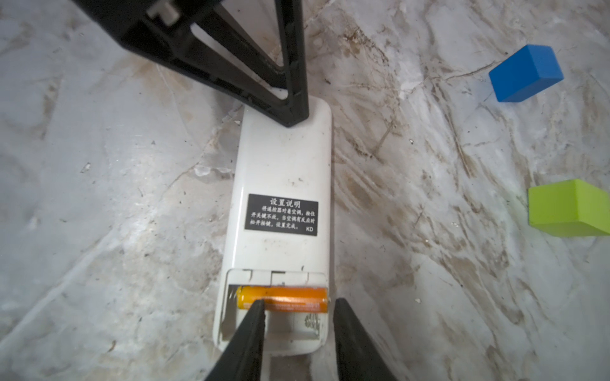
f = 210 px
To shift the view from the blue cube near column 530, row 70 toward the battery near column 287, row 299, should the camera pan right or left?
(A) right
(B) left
B
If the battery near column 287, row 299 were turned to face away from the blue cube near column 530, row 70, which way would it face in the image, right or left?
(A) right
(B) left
B
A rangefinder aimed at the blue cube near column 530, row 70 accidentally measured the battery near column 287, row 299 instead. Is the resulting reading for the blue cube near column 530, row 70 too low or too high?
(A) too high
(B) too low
B
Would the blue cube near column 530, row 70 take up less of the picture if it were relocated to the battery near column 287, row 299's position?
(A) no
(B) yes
A
